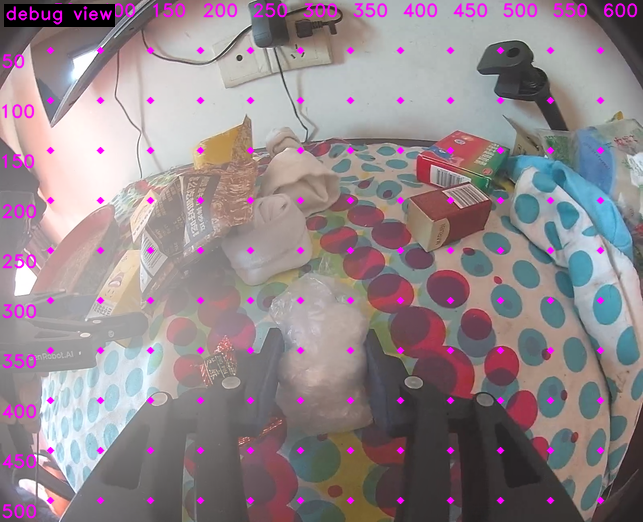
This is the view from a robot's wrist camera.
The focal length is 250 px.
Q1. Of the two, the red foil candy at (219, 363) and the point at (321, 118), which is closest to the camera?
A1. red foil candy at (219, 363)

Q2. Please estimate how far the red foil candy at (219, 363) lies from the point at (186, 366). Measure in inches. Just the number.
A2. 1.5

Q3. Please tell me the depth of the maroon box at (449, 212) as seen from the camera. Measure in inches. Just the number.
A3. 5.6

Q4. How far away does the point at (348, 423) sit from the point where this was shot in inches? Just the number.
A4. 3.8

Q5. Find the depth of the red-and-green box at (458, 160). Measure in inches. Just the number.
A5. 7.2

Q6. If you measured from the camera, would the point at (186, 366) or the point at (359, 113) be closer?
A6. point at (186, 366)

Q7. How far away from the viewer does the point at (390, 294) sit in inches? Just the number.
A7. 5.7

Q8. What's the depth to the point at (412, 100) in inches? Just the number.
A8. 10.0

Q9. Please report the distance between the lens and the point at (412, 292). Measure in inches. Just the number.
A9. 5.7

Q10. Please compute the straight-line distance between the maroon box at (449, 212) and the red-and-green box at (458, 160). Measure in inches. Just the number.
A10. 3.4

